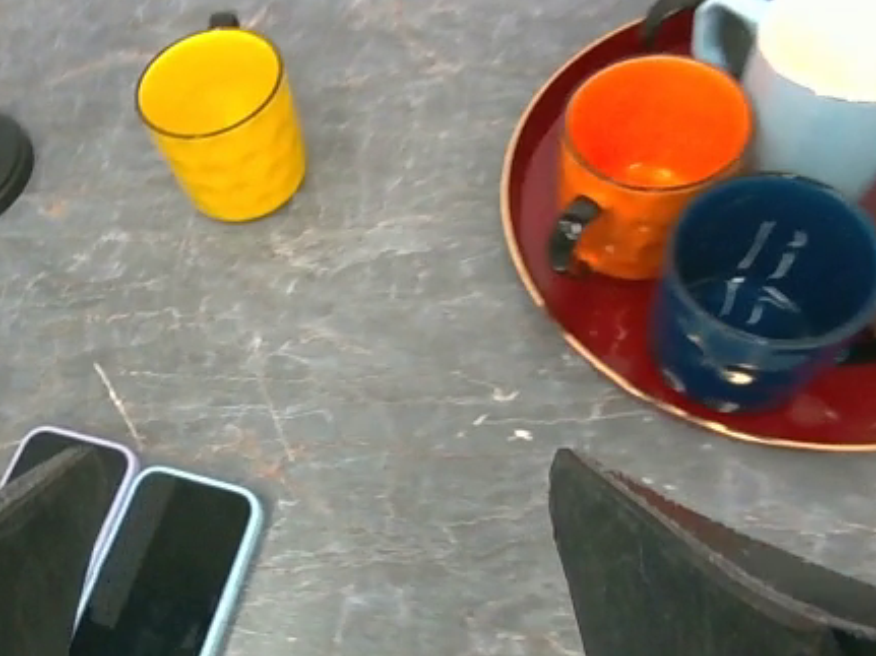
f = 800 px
open gripper how much for the yellow cup at (212, 96)?
=> Just about 81 millimeters.
wondering how long the yellow cup at (212, 96) is
=> It comes to about 115 millimeters.
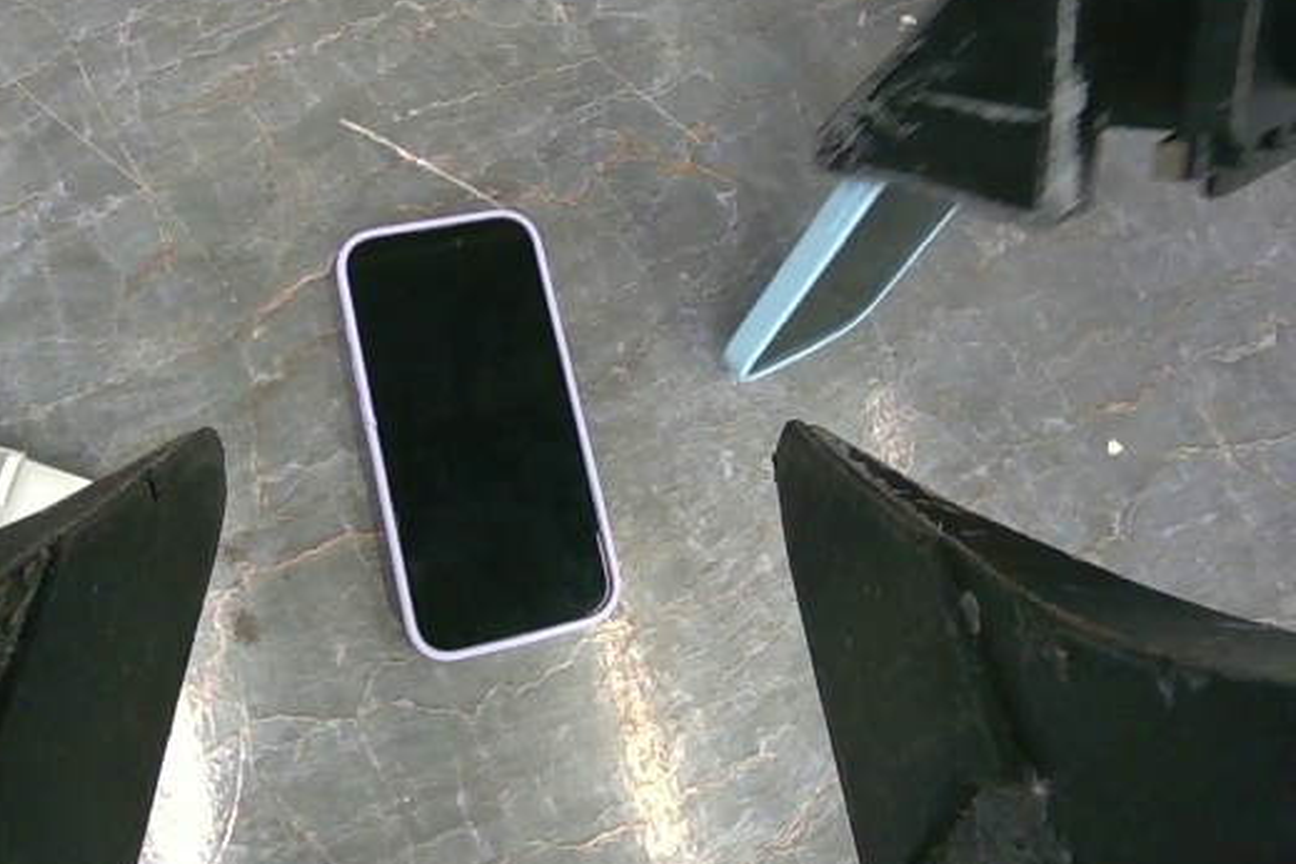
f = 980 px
open gripper how much for the phone at (493, 520)?
=> Just about 76 millimeters.
wondering how long the phone at (493, 520) is
=> It comes to about 150 millimeters.
